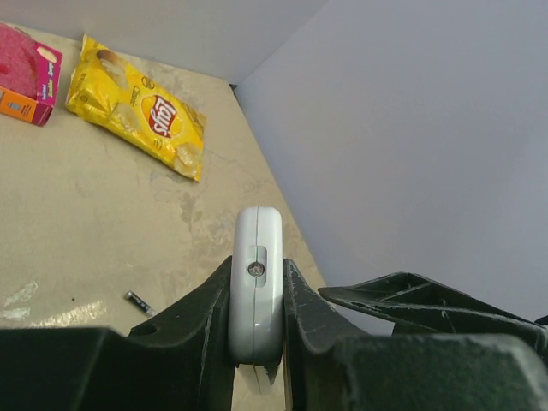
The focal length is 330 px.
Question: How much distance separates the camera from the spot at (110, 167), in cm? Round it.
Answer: The depth is 48 cm.

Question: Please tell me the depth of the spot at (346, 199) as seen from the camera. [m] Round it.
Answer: About 0.75 m from the camera.

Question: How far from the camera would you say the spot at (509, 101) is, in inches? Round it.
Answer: The depth is 22 in.

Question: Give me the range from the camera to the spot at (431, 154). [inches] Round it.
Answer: About 26 in from the camera.

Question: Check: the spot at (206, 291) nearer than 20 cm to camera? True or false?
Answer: True

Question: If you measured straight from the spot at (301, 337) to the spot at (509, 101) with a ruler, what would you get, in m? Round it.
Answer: Approximately 0.67 m.

